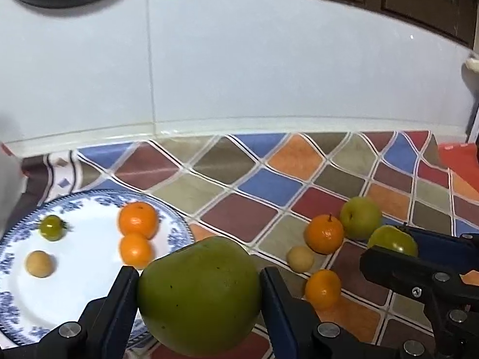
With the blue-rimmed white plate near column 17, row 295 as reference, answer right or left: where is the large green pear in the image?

right

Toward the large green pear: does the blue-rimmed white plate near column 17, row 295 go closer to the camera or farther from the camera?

closer

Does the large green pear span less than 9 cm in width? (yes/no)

yes

